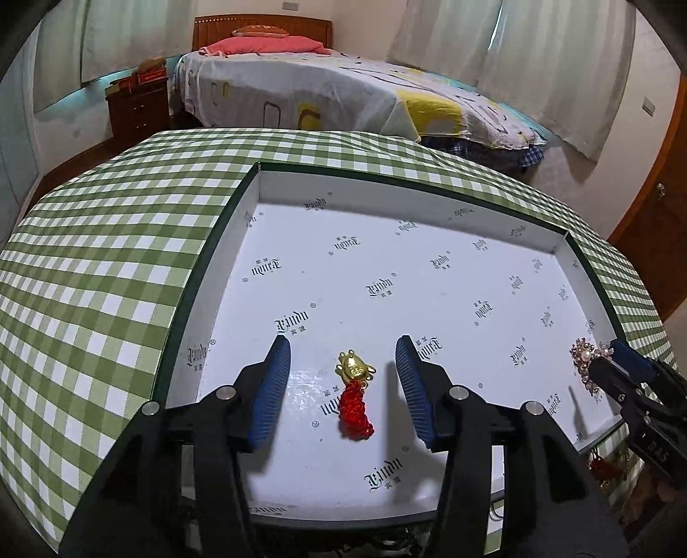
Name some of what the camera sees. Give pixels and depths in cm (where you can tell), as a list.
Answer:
- wide shallow white box [258,188]: 19.0 cm
- red knotted cord [354,386]
- bed [322,94]: 46.5 cm
- brooch [586,356]
- wooden nightstand [137,107]

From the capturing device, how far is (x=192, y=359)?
0.10 m

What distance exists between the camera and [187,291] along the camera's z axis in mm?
103

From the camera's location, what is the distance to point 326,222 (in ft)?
0.64

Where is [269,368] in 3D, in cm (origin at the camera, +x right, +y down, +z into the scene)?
(-2.8, 3.4, 9.1)

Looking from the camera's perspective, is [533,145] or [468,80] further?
[468,80]

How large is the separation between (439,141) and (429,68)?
150.8cm

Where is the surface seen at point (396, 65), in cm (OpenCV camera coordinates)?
(40.0, -162.8, 152.3)

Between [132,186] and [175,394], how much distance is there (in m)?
0.24

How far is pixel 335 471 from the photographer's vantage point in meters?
0.09

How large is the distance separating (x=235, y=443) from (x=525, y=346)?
18.3 cm

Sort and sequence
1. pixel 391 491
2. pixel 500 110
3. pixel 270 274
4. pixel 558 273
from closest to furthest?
pixel 391 491
pixel 270 274
pixel 558 273
pixel 500 110

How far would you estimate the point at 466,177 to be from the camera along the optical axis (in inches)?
11.18

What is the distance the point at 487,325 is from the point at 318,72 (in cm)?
58.3

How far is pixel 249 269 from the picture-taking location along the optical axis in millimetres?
155

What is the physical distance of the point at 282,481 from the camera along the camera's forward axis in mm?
85

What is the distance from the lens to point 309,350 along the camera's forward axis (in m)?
0.13
